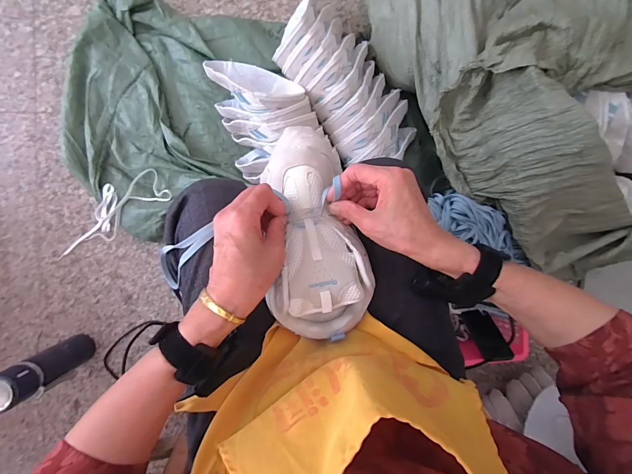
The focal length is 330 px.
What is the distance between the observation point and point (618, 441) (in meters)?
0.255

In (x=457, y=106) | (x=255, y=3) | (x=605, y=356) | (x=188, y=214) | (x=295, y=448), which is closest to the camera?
(x=295, y=448)

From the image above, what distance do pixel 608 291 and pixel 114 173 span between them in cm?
141.5

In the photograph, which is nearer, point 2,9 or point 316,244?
point 316,244

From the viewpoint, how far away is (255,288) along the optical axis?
300 mm

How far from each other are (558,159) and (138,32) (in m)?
0.939

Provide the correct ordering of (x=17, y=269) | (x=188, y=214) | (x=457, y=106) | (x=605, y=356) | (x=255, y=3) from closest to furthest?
(x=605, y=356) < (x=188, y=214) < (x=457, y=106) < (x=17, y=269) < (x=255, y=3)

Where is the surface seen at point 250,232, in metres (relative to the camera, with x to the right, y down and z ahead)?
(-0.061, -0.004, 0.302)

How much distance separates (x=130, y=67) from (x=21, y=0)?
0.292 meters

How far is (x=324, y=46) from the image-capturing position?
0.685 metres

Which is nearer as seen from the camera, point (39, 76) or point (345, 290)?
point (345, 290)

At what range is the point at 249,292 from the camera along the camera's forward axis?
29.8 cm

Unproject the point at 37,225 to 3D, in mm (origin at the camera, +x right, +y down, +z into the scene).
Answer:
(-632, -25, 738)

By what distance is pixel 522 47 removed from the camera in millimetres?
546

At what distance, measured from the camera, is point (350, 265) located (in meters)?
0.353

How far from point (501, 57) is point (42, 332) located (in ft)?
3.540

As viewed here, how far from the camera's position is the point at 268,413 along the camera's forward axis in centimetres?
29.8

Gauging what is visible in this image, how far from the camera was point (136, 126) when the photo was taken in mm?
756

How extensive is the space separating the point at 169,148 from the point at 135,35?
29.1cm

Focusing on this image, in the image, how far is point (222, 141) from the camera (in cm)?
78.8

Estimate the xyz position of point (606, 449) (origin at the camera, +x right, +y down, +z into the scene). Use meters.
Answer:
(0.229, 0.168, 0.257)

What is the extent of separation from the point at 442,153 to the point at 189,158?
0.567 metres

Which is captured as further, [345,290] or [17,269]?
[17,269]
